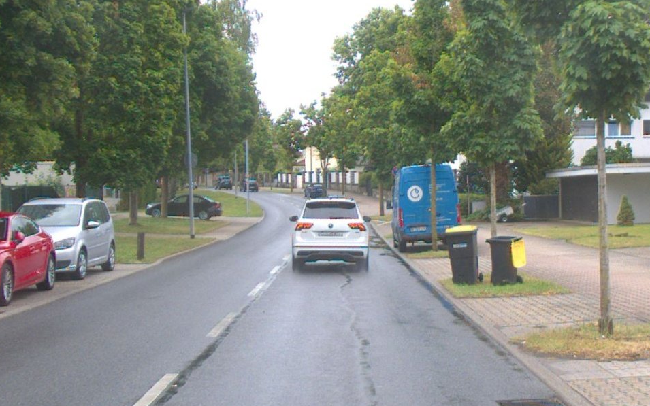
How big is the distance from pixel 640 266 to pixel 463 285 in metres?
5.40

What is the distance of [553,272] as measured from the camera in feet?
74.9

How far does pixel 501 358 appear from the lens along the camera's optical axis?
1127 cm

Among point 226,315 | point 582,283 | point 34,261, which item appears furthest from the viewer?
point 582,283

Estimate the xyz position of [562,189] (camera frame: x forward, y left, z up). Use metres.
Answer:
(60.22, -13.12, 0.71)

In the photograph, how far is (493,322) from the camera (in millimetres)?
14409

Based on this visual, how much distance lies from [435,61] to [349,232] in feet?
29.2

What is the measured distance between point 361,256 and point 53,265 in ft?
24.7

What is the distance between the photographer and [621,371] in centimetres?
1000

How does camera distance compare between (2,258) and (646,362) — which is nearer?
(646,362)

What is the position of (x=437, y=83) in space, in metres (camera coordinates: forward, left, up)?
(31.13, -3.19, 3.24)

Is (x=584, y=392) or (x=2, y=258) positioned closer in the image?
(x=584, y=392)

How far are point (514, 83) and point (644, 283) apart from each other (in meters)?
4.24

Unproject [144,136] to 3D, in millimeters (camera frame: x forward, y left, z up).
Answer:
(41460, 6759, 2386)

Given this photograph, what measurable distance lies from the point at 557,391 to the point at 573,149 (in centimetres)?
6723

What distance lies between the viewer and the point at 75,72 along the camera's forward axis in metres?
18.9

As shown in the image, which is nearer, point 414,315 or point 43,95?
point 414,315

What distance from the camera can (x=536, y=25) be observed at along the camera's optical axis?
12113 millimetres

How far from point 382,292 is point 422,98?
11.7 meters

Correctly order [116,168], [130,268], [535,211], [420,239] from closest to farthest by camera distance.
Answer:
[130,268] < [420,239] < [116,168] < [535,211]

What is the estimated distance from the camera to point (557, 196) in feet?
199

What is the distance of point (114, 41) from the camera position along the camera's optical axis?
129 feet

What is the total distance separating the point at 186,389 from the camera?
943 cm
